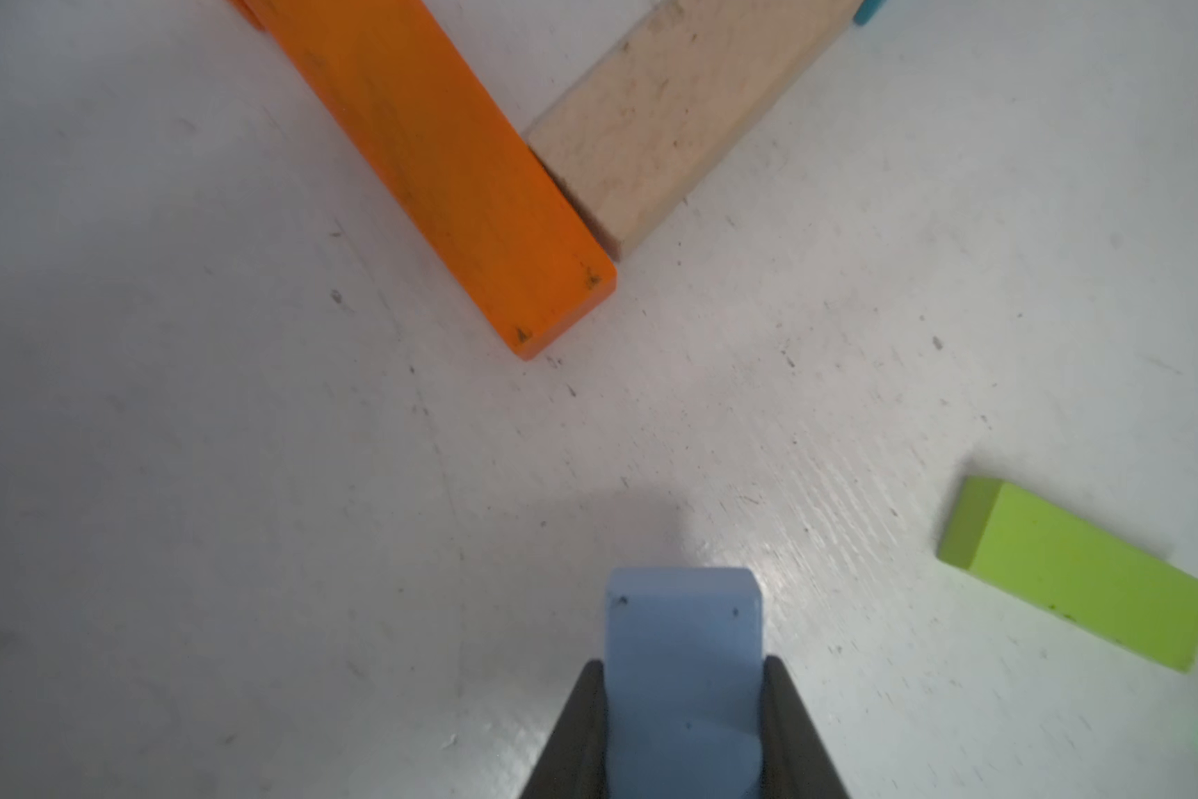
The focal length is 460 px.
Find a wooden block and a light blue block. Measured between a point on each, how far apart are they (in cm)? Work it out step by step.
Wooden block: pixel (348, 21), depth: about 9.0 cm
Light blue block: pixel (696, 670), depth: about 7.9 cm
Offset across the image: about 13.0 cm
Depth offset = 9.0 - 7.9 = 1.1 cm
Distance = sqrt(offset across the image^2 + depth offset^2) = sqrt(13.0^2 + 1.1^2) = 13.0 cm
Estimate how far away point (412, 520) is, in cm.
10.6
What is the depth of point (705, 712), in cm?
7.8
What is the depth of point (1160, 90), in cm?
13.4
